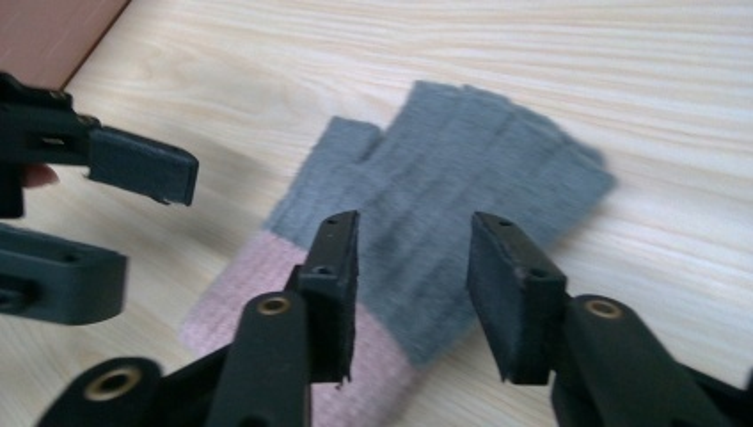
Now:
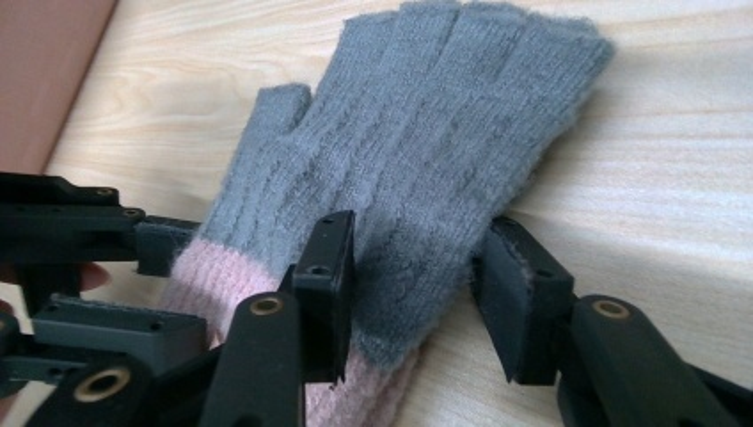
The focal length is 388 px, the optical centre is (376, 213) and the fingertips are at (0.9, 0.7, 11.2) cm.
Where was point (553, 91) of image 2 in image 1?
[573, 200]
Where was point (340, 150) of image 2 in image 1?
[405, 192]
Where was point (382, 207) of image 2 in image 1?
[434, 246]
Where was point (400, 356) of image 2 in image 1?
[431, 360]
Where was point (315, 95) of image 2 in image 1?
[383, 138]
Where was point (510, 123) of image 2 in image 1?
[541, 214]
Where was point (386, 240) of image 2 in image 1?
[433, 272]
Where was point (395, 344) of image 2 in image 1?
[429, 351]
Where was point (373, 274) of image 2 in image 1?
[419, 295]
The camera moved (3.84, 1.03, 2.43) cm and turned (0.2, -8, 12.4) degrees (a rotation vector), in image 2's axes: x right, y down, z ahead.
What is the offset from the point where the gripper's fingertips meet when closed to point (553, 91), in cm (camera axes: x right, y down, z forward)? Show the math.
In image 1: (573, 200)
Lens distortion: small
Without the rotation = (573, 200) rotated by (-0.2, 8, -12.4) degrees = (638, 149)
Parallax in x = 638 − 553 = 85 px
Pixels from centre = 638 − 376 = 262 px
Depth = (focal length × move right − pixels from centre × move ahead) / parallax = (388 × 3.84 − 262 × 2.43) / 85 = (1489.92 − 636.66) / 85 = 853.26 / 85 = 10.0 cm
Right of the camera = (x − centre x) × depth / focal length = (553 − 376) × 10.0 / 388 = 4.6 cm
Down from the camera = (y − centre y) × depth / focal length = (91 − 213) × 10.0 / 388 = -3.1 cm
From the fingertips = (right, down, depth) − fingertips = (4.6, -3.1, 10.0) − (0.9, 0.7, 11.2) = (3.7, -3.8, -1.2) cm
Between the fingers? no
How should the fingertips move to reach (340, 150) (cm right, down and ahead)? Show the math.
In image 1: (405, 192)
Lens distortion: small
Without the rotation = (405, 192) rotated by (-0.2, 8, -12.4) degrees = (455, 181)
Parallax in x = 455 − 340 = 115 px
Pixels from centre = 455 − 376 = 79 px
Depth = (focal length × move right − pixels from centre × move ahead) / parallax = (388 × 3.84 − 79 × 2.43) / 115 = (1489.92 − 191.97) / 115 = 1297.95 / 115 = 11.3 cm
Right of the camera = (x − centre x) × depth / focal length = (340 − 376) × 11.3 / 388 = -1.0 cm
Down from the camera = (y − centre y) × depth / focal length = (150 − 213) × 11.3 / 388 = -1.8 cm
From the fingertips = (right, down, depth) − fingertips = (-1.0, -1.8, 11.3) − (0.9, 0.7, 11.2) = (-1.9, -2.5, 0.1) cm
Between the fingers? no
